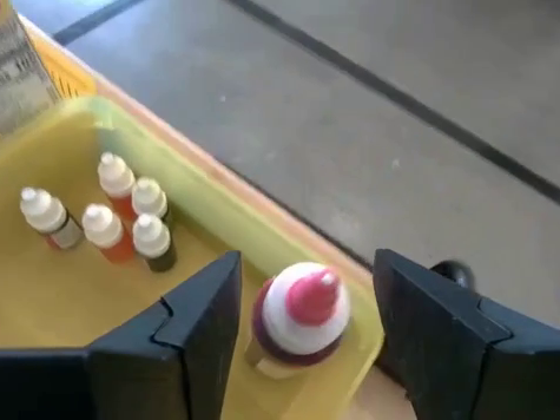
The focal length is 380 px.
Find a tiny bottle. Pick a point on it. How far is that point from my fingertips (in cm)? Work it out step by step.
Where the fingertips would meet: pixel (316, 270), depth ≈ 10.9 cm
Tiny bottle: pixel (50, 218), depth ≈ 19.0 cm
Forward = object depth - fingertip depth = 19.0 - 10.9 = 8.1 cm
Right of the fingertips ≈ -12.5 cm
Down from the fingertips ≈ -1.2 cm
Total distance = sqrt(forward^2 + right^2 + down^2) = sqrt(8.1^2 + (-12.5)^2 + (-1.2)^2) = 14.9 cm
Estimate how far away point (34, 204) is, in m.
0.183
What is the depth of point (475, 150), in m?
1.394
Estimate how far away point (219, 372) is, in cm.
8.1
